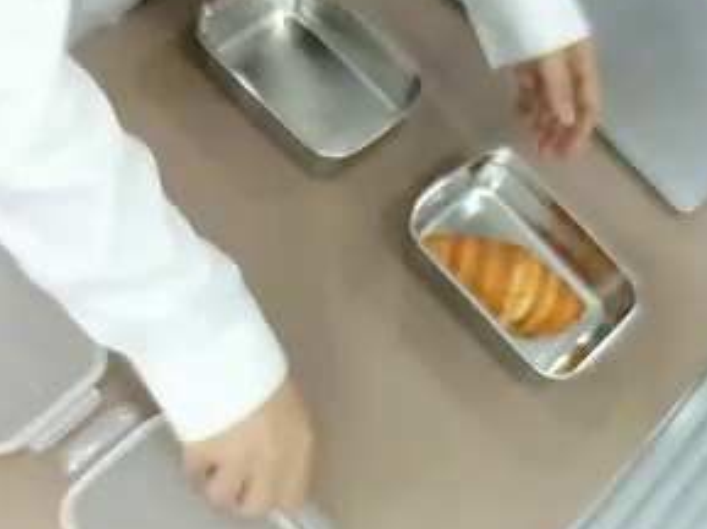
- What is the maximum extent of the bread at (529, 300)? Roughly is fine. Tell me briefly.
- Based on the photo, the length of the bread at (529, 300) is estimated at 11 centimeters.
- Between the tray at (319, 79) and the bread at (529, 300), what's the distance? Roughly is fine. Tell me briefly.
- Measured in 3D, the distance from the tray at (319, 79) to the bread at (529, 300) is 28 centimeters.
